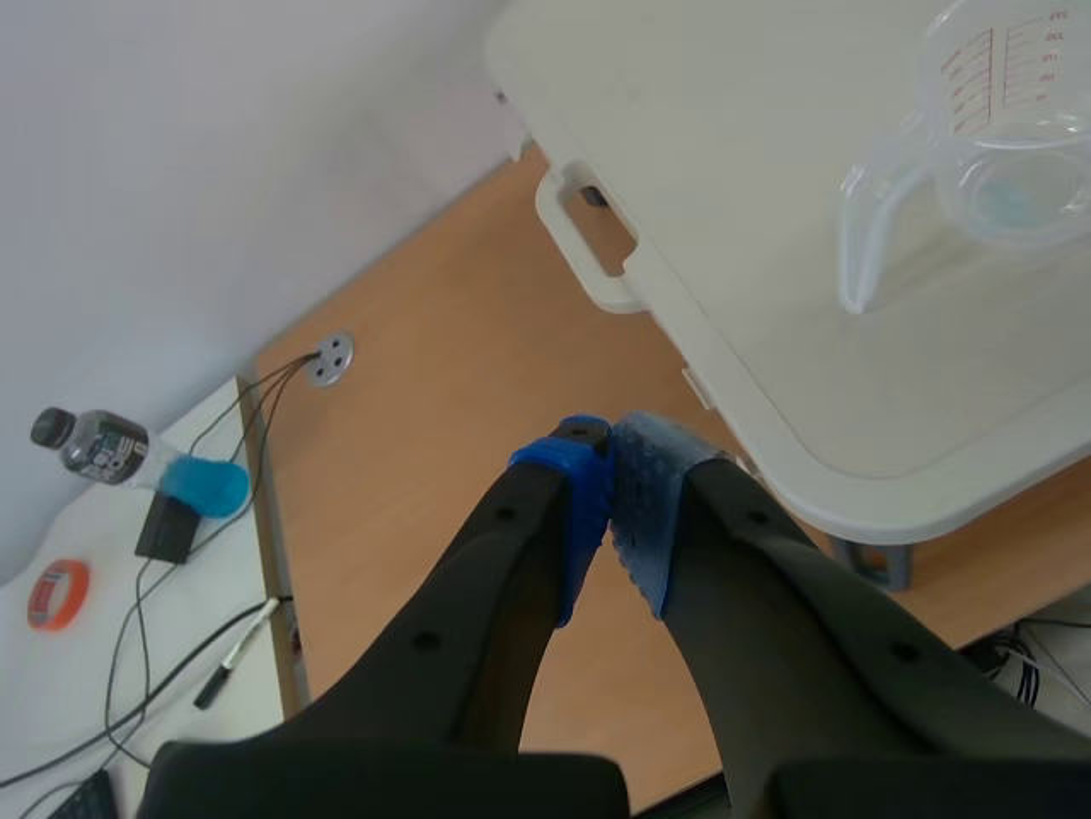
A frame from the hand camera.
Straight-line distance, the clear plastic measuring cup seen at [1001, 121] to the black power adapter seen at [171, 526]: 84.1 centimeters.
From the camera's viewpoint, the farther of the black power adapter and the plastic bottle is the black power adapter.
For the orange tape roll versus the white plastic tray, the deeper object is the orange tape roll.
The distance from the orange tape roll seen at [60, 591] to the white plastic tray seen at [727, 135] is 95.7 centimeters.
